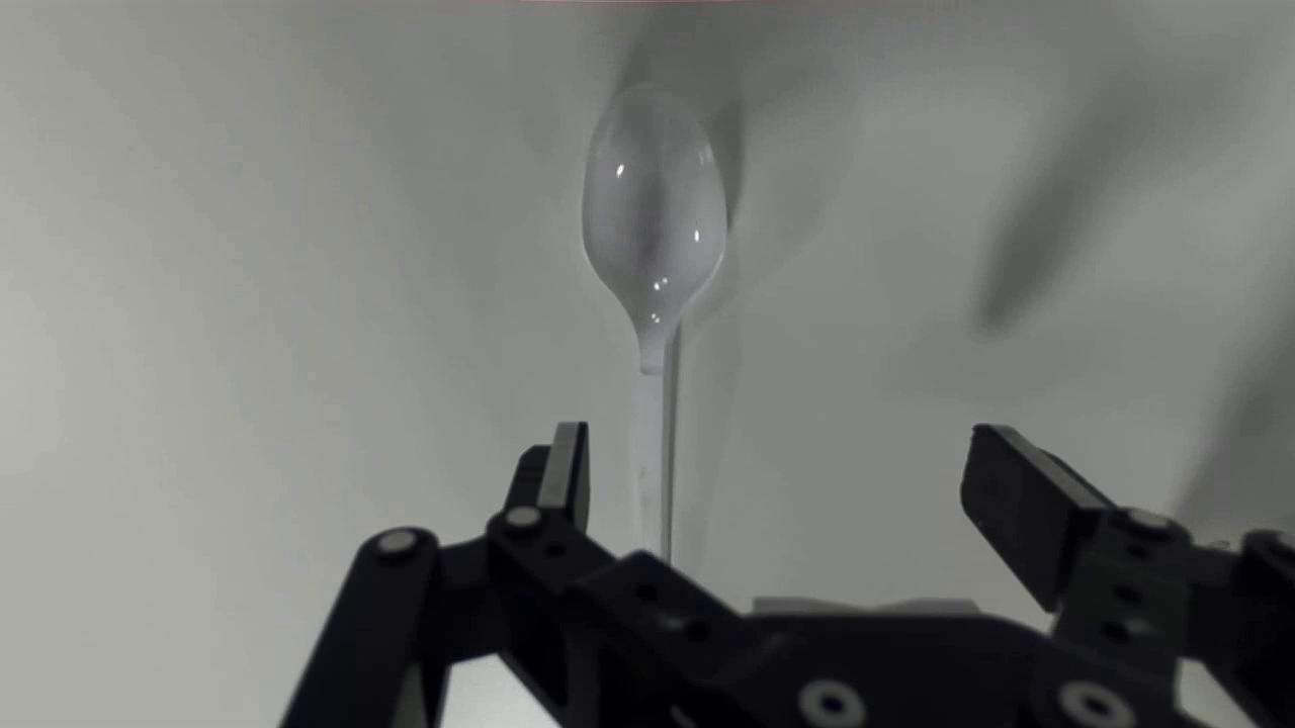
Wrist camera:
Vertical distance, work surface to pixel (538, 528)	84 millimeters
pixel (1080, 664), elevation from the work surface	115 millimeters
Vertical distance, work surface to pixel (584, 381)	0 millimeters
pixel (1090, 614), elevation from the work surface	102 millimeters
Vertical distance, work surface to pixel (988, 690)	115 millimeters
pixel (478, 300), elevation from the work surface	0 millimeters
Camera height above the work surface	183 millimeters
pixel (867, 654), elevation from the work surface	111 millimeters
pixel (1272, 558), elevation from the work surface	82 millimeters
